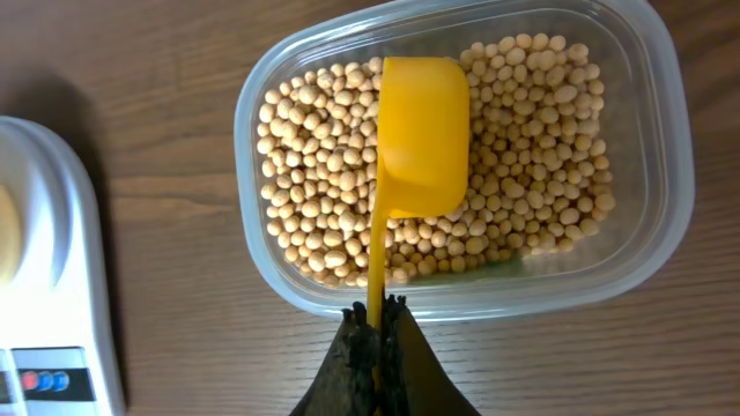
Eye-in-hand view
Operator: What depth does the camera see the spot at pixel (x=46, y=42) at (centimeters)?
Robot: 27.5 cm
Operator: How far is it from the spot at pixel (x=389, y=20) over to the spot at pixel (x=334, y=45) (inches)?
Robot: 0.9 in
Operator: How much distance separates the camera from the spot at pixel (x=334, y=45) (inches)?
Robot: 5.8 in
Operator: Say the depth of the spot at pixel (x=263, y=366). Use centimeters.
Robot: 23.4 cm
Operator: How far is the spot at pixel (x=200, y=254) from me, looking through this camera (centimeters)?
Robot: 24.4 cm
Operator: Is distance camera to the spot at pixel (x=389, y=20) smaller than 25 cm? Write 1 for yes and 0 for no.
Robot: 1
